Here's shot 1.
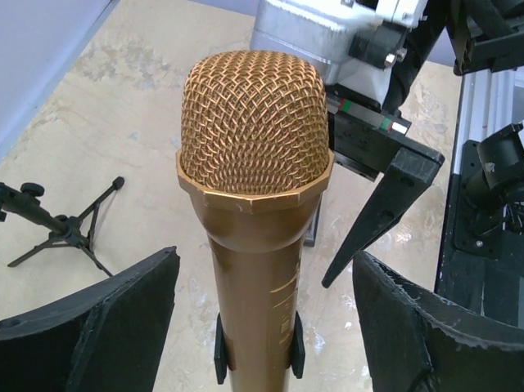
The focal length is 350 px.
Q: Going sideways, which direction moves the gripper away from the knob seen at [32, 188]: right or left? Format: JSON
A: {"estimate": "right"}
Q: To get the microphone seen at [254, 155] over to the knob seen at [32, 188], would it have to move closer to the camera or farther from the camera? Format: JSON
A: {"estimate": "farther"}
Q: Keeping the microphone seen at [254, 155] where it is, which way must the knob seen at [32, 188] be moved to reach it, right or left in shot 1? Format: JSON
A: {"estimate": "right"}
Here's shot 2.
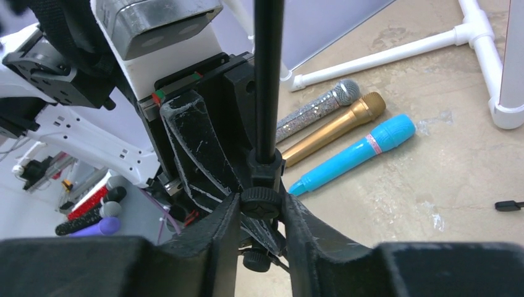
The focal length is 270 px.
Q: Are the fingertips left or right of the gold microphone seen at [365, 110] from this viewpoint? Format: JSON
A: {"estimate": "left"}
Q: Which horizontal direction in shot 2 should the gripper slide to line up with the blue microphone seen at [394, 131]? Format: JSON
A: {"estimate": "right"}
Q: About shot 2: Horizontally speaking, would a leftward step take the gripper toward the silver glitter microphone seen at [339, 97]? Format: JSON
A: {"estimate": false}
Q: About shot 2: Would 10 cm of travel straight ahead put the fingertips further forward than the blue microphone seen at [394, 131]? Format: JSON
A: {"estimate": false}
